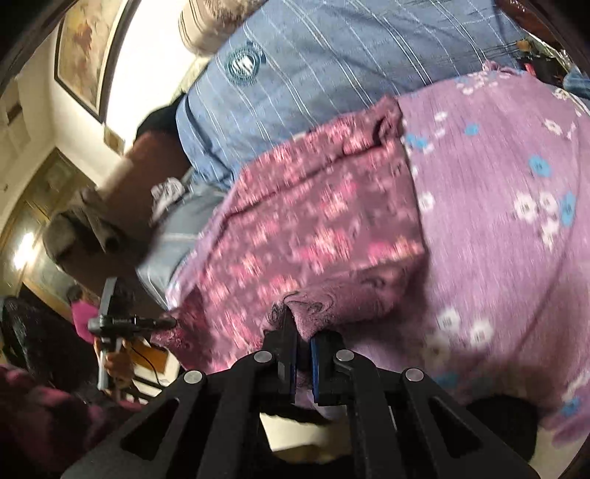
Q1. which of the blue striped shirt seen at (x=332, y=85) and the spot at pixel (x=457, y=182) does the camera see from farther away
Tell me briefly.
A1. The blue striped shirt seen at (x=332, y=85) is more distant.

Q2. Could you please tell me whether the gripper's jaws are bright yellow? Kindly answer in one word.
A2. No

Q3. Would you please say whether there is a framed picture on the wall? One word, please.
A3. Yes

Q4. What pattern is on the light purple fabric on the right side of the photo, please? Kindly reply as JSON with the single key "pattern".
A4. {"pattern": "floral"}

